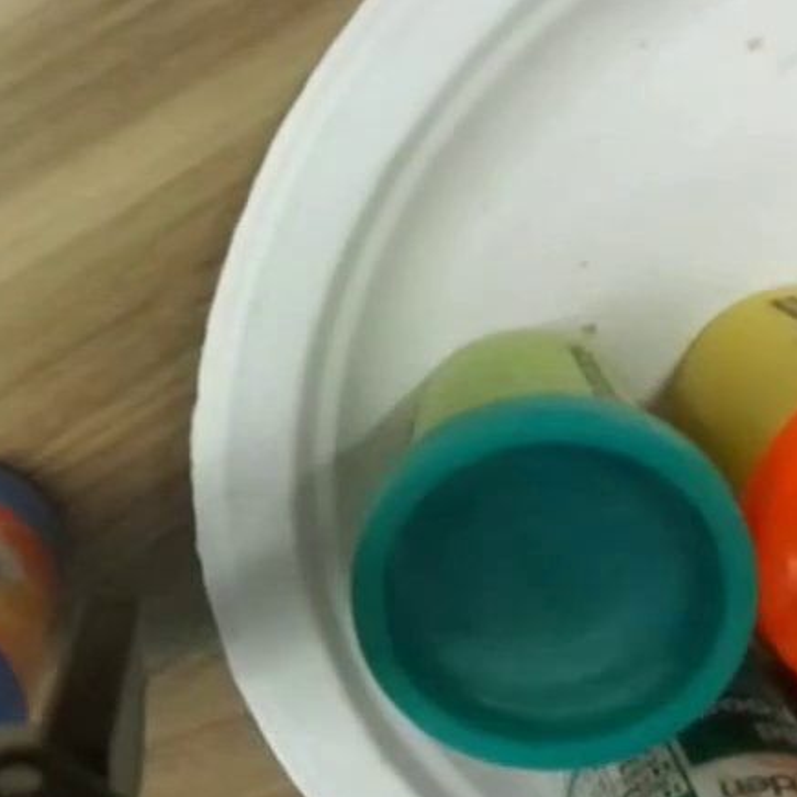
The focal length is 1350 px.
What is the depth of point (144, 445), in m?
0.22
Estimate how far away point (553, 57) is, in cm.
19.1
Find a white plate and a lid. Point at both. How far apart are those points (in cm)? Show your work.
White plate: at (717, 63), depth ≈ 19.8 cm
Lid: at (553, 559), depth ≈ 17.2 cm
Offset in the image plane ≈ 7.7 cm
Depth offset = 19.8 - 17.2 = 2.6 cm
Distance = sqrt(offset in the image plane^2 + depth offset^2) = sqrt(7.7^2 + 2.6^2) = 8.1 cm
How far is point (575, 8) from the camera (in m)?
0.18
